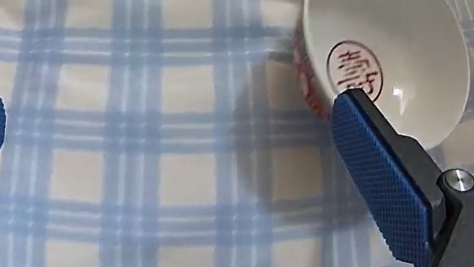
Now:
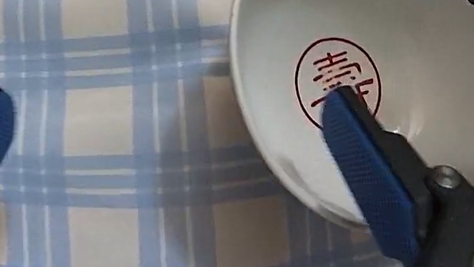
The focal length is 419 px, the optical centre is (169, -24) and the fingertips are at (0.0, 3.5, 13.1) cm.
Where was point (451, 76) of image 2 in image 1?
[430, 72]
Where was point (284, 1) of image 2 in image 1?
[323, 11]
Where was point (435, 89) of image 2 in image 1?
[418, 84]
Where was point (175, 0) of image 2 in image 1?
[246, 7]
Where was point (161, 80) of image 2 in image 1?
[233, 63]
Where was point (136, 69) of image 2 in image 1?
[216, 53]
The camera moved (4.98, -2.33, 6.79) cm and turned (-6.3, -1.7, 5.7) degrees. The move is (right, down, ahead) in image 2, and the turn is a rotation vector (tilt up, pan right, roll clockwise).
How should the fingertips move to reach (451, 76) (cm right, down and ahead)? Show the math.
Match in image 1: (430, 72)
Lens distortion: noticeable, but triangulation still works here
Without the rotation = (430, 72) rotated by (6.3, 1.7, -5.7) degrees = (449, -1)
Disparity in y = -1 - 76 = -77 px
Pixels from centre = -1 - (-24) = 23 px
Depth = (focal length * move down - pixels from centre * move ahead) / disparity = (419 * (-2.33) - 23 * 6.79) / (-77) = (-976.27 - 156.17) / (-77) = -1132.44 / (-77) = 14.7 cm
Right of the camera ≈ 12.2 cm
Down from the camera ≈ 4.3 cm
Offset = (right, down, depth) - fingertips = (12.2, 4.3, 14.7) - (0.0, 3.5, 13.1) = (12.2, 0.8, 1.6) cm
Would closing now pinch that exact spot? no
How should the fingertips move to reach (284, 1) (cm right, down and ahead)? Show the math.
Match in image 1: (323, 11)
Lens distortion: too large to triangulate
Depth ≈ 15.1 cm
Right of the camera ≈ 4.3 cm
Down from the camera ≈ 0.9 cm
Offset = (right, down, depth) - fingertips = (4.3, 0.9, 15.1) - (0.0, 3.5, 13.1) = (4.3, -2.6, 2.0) cm
Would closing now pinch that exact spot? no
